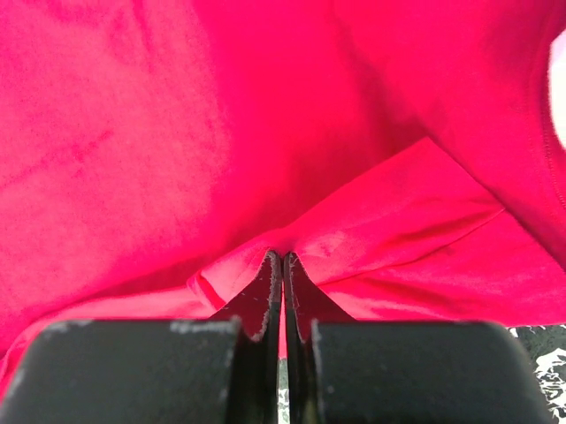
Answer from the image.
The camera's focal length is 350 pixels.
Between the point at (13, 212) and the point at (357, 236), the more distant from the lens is the point at (13, 212).
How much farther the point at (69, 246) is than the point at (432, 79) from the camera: 10.5 cm.
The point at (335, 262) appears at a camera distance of 22.4 cm.
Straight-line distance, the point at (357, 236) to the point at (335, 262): 2.3 cm.
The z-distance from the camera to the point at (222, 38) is 21.4 cm.
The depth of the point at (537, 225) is 21.2 cm.
